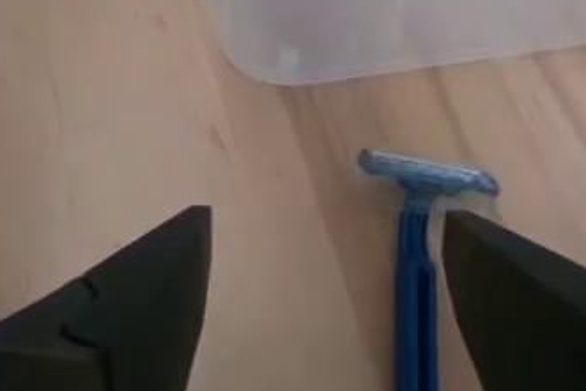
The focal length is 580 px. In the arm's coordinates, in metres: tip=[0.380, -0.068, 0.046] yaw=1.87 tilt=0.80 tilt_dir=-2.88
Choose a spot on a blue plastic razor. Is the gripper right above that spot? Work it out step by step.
Blue plastic razor: pixel (416, 273)
Going straight down, the gripper lands at: (315, 284)
Offset right in the picture ≈ 0.028 m
Offset up in the picture ≈ 0.002 m
Picture right, in the arm's axes = (cos(yaw), sin(yaw)) = (cos(1.87), sin(1.87)) = (-0.295, 0.956)
Picture up, in the arm's axes = (-sin(yaw), cos(yaw)) = (-0.956, -0.295)
Move = offset right * picture right + offset up * picture up = 0.028 * (-0.295, 0.956) + 0.002 * (-0.956, -0.295) = (-0.010, 0.026) m
Goal = tip + move = (0.380, -0.068) + (-0.010, 0.026) = (0.370, -0.042) m
Distance to move = sqrt((-0.010)^2 + 0.026^2) = 0.028 m
Lined up (within 0.02 m)? 0.028 >= 0.02, so no
